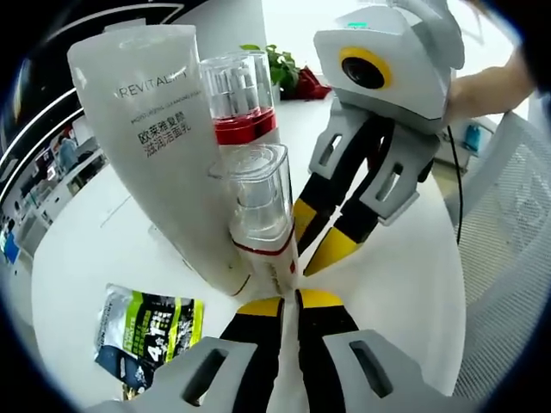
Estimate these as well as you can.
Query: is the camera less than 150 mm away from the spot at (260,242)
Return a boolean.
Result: True
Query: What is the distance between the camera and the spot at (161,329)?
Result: 114 mm.
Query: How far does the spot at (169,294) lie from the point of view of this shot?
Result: 144 mm.
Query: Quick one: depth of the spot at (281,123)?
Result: 506 mm.
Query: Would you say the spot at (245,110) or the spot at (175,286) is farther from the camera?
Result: The spot at (175,286).
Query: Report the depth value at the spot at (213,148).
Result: 77 mm.
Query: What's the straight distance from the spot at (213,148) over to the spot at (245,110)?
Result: 29 mm.
